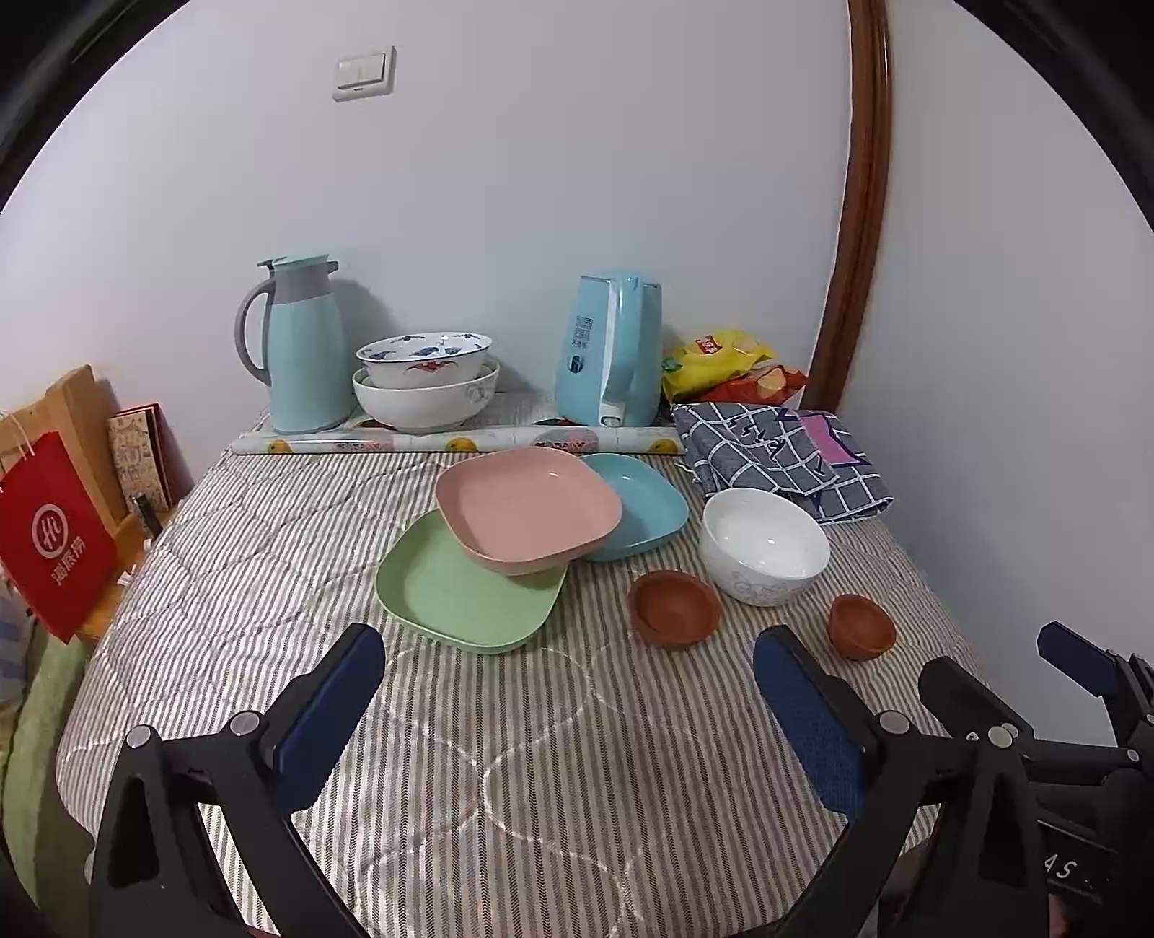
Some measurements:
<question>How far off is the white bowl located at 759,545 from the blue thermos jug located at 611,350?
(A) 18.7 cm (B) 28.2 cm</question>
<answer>B</answer>
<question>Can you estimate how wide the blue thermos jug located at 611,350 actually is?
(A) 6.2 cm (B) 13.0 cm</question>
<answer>B</answer>
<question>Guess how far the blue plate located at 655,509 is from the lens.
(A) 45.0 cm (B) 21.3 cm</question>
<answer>A</answer>
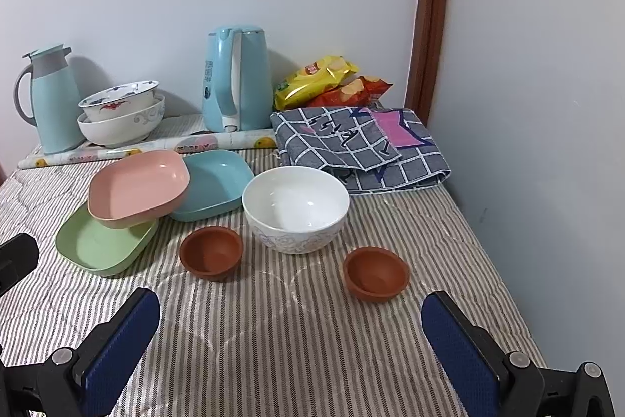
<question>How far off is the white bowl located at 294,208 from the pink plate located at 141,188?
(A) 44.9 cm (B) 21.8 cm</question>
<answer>B</answer>
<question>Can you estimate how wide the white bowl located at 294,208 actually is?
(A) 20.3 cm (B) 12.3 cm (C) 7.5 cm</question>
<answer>B</answer>
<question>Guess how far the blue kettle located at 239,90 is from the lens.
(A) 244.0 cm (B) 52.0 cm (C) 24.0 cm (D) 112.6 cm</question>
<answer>B</answer>
